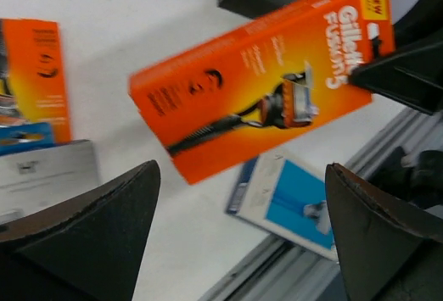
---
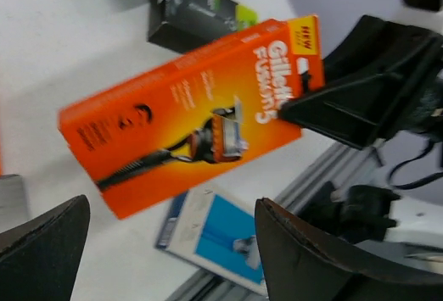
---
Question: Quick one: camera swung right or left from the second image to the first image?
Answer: left

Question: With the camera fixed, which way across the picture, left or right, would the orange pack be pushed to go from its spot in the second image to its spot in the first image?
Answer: right

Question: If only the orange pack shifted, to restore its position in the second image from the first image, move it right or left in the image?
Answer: left

